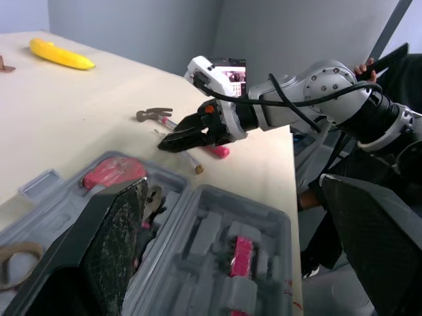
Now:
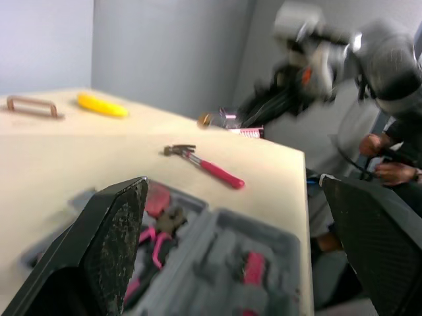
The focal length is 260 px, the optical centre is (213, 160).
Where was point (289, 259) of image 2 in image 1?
[277, 241]
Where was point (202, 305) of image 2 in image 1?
[186, 305]
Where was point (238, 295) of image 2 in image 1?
[225, 291]
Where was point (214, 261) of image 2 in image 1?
[198, 250]
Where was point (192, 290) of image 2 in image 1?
[175, 288]
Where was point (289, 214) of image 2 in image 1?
[275, 185]
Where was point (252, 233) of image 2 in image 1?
[238, 212]
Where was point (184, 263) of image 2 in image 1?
[164, 257]
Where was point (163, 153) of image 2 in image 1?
[135, 119]
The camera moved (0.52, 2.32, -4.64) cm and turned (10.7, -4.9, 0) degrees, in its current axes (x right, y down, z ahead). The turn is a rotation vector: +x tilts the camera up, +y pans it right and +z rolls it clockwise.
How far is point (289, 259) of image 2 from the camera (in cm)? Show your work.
Match in image 1: (277, 241)
Lens distortion: small
Corrected for the turn = (277, 241) rotated by (-10.7, 4.9, 0) degrees = (308, 301)
Shift in y = 301 - 259 = 42 px
Pixels from centre = 301 - 160 = 141 px
Depth = (focal length * move down - pixels from centre * move ahead) / shift = (260 * 2.32 - 141 * (-4.64)) / 42 = (603.2 - (-654.24)) / 42 = 1257.44 / 42 = 29.9 cm
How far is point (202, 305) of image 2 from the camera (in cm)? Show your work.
Match in image 1: (186, 305)
Lens distortion: small
Corrected for the turn = (186, 305) rotated by (-10.7, 4.9, 0) degrees = (206, 376)
Shift in y = 376 - 305 = 71 px
Pixels from centre = 376 - 160 = 216 px
Depth = (focal length * move down - pixels from centre * move ahead) / shift = (260 * 2.32 - 216 * (-4.64)) / 71 = (603.2 - (-1002.24)) / 71 = 1605.44 / 71 = 22.6 cm
